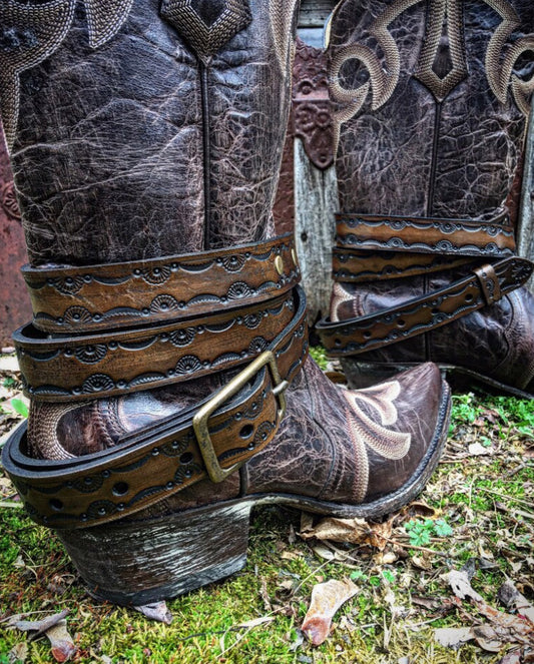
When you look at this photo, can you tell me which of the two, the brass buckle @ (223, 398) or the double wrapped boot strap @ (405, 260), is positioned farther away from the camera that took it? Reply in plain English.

The farther one is the double wrapped boot strap.

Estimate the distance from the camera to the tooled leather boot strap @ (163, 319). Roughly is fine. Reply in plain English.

Around 320 mm.

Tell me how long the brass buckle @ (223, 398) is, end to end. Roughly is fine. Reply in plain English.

55 mm end to end.

